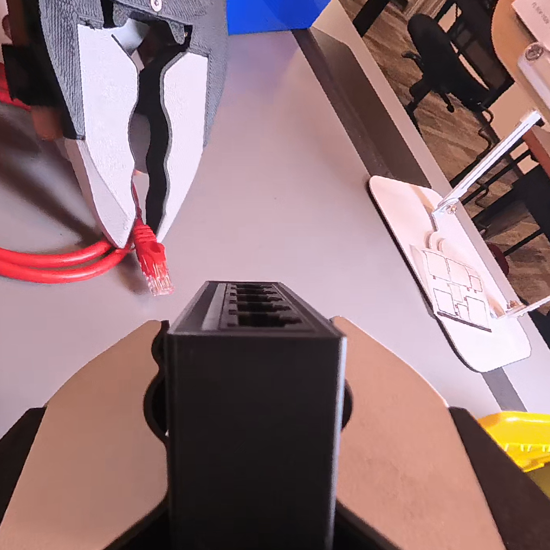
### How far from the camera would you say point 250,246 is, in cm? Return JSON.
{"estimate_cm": 30.7}

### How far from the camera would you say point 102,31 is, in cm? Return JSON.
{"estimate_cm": 19.1}

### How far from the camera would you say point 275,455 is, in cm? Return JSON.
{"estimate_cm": 5.8}

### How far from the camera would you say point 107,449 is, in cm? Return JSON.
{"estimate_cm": 7.5}

